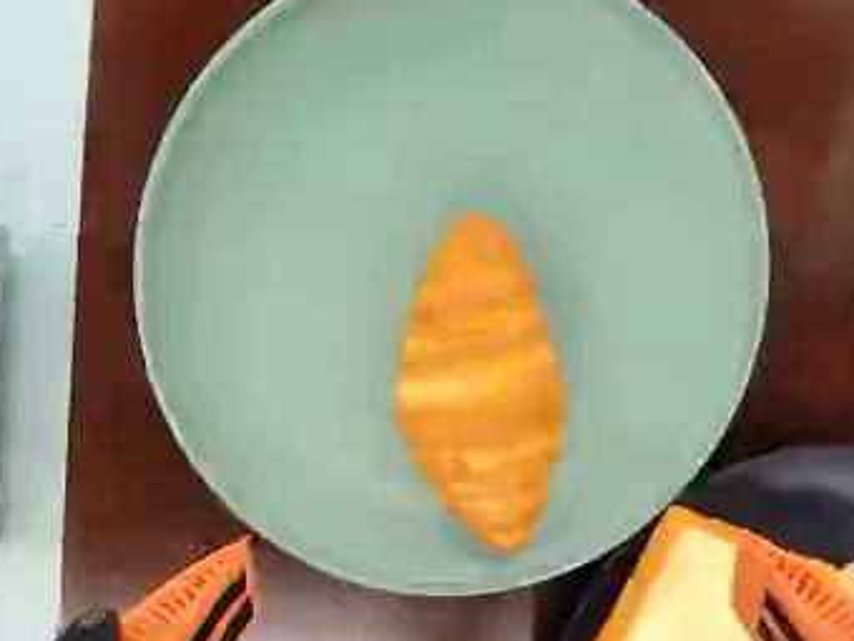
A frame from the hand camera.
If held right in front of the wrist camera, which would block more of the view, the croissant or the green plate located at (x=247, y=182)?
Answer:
The green plate
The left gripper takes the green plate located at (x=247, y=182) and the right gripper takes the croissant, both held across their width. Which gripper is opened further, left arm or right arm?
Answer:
Left arm
